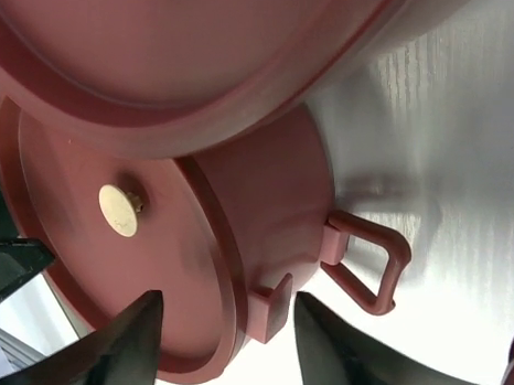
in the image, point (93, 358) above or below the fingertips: below
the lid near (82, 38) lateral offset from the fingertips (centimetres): 4.4 to the left
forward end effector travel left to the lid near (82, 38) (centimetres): 5.2
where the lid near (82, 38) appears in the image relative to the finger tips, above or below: above
